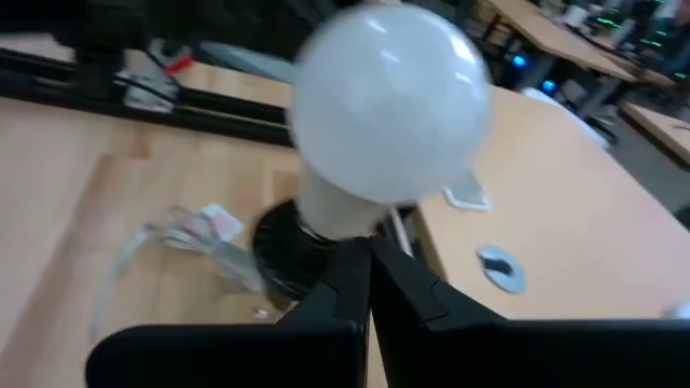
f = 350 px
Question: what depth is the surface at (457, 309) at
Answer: ~0.062 meters

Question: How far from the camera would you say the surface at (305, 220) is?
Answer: ~0.130 meters

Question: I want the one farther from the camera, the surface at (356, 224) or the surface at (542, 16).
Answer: The surface at (542, 16)

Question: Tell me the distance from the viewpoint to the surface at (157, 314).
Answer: ~0.301 meters

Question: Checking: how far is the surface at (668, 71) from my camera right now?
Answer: ~2.762 meters

